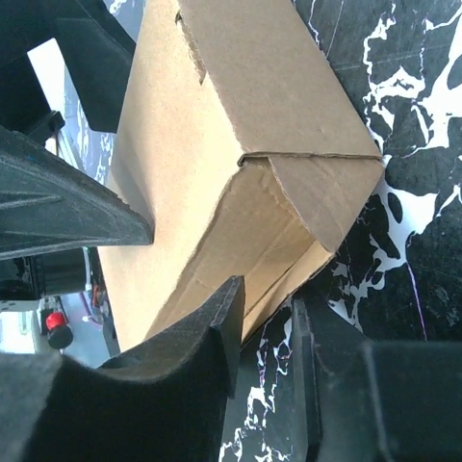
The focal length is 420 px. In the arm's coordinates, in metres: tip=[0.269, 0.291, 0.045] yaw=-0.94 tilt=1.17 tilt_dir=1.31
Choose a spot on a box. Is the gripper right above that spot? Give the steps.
Box: pixel (248, 168)
Where the gripper would land: (286, 281)
Offset right in the image ≈ 0.029 m, ignoring height (the point only appears left of the landing spot because of the viewpoint)
Offset up in the image ≈ 0.038 m
Image right, in the arm's axes = (cos(yaw), sin(yaw)) = (cos(-0.94), sin(-0.94)) = (0.590, -0.808)
Image up, in the arm's axes = (-sin(yaw), cos(yaw)) = (0.808, 0.590)
Move = offset right · image right + offset up · image up = 0.029 · (0.590, -0.808) + 0.038 · (0.808, 0.590) = (0.048, -0.001) m
New position = tip + move = (0.269, 0.291) + (0.048, -0.001) = (0.317, 0.290) m
Distance to move = √(0.048² + (-0.001)²) = 0.048 m
Lined up (within 0.02 m)? 0.048 ≥ 0.02, so no
